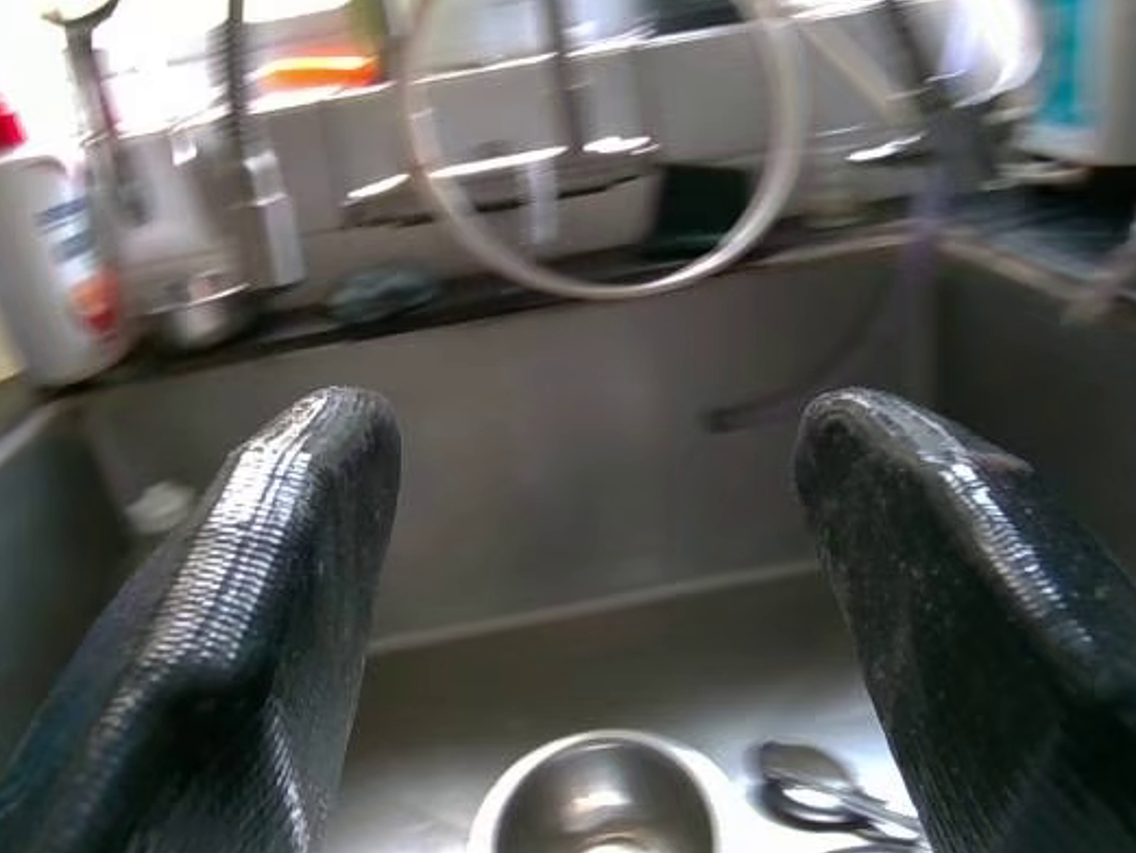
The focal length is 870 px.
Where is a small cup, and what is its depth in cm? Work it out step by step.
Position in the image: (602, 808)
Edges: (482, 801), (733, 801)
Size in the image = 733 − 482 = 251 px
True size ≈ 12.3 cm
Distance = focal length × true size / size in the image = 870 × 12.3 / 251 = 42.6 cm
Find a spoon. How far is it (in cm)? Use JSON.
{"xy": [829, 799], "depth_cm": 42.8}
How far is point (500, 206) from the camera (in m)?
0.52
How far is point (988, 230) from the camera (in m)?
0.49
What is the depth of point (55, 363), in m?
0.51
